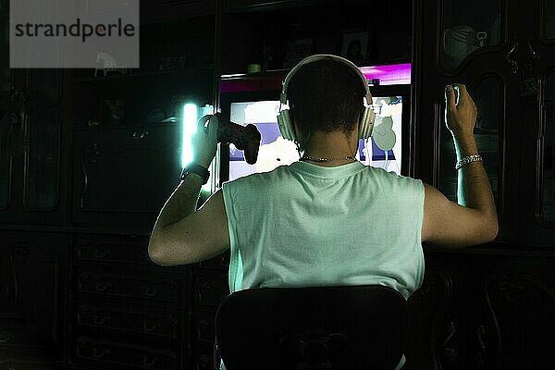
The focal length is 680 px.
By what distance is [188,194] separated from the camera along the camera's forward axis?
118 cm

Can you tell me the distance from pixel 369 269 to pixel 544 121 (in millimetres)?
1555

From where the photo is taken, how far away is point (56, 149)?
364cm

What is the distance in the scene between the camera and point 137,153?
10.9ft

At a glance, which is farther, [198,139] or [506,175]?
[506,175]

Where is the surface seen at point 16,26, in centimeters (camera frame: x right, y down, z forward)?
(-147, -89, 382)

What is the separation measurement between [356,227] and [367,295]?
0.58 ft

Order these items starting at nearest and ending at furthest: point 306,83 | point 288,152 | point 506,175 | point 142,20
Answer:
point 306,83, point 506,175, point 288,152, point 142,20

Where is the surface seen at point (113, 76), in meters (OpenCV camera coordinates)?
(-0.86, -0.57, 3.55)

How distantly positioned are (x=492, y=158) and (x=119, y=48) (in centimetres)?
220

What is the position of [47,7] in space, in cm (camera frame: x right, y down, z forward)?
(-126, -97, 371)

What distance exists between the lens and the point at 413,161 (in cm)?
259

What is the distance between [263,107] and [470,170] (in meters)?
1.88

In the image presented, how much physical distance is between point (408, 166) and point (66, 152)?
190cm

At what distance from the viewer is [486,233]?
1.13 metres

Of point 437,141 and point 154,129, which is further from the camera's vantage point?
point 154,129

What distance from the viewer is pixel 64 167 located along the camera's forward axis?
11.8 feet

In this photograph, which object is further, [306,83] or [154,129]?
[154,129]

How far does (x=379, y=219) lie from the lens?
1.09 meters

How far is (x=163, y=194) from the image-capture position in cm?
324

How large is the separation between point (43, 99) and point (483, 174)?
3036mm

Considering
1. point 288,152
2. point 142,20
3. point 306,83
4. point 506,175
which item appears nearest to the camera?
point 306,83

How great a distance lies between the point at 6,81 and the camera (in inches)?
152
